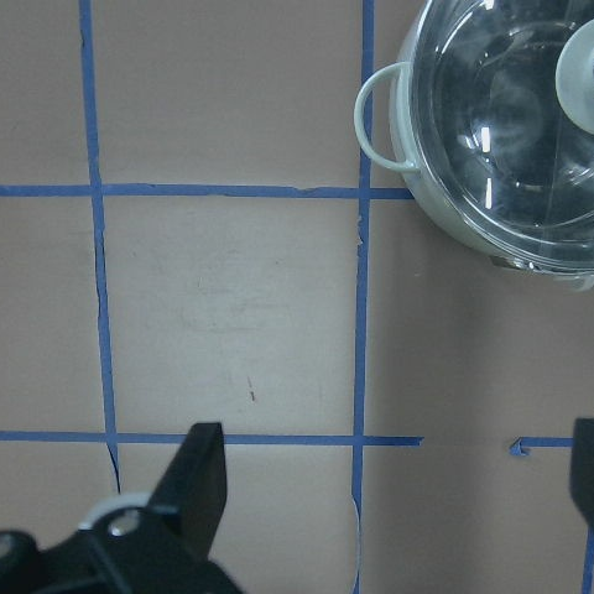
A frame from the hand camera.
How far do I shift left or right to line up with the lid, in inches? Number only. Use signs: + is left.
Answer:
-4.6
what is distance of the lid to the camera
Answer in inches. Number only.
Answer:
13.6
Please report the up or down distance, in the wrist camera image, between the gripper's pointing line and the lid. Answer in inches. Number only. Count up as positive.
Answer:
3.9
